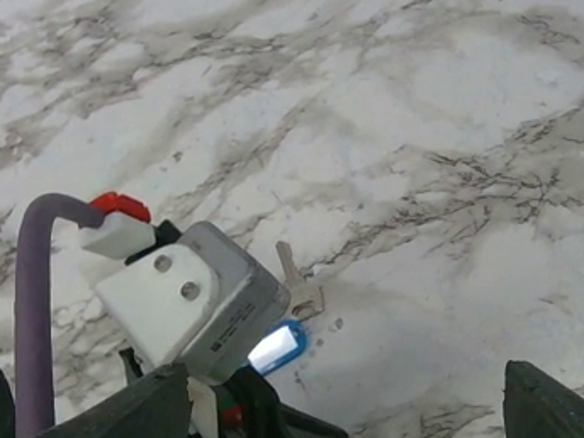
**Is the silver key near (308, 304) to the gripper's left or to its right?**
left

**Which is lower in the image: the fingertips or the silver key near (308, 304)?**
the fingertips

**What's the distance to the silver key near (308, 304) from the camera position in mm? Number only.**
391

